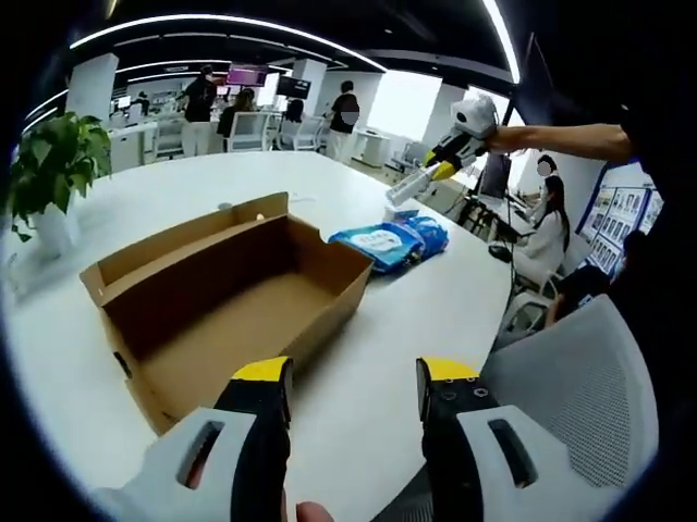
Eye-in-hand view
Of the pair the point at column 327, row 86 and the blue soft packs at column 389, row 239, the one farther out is the point at column 327, row 86.
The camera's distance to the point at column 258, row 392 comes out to 7 cm.
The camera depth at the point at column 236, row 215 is 40 cm.
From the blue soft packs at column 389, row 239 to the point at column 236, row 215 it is 31 cm.
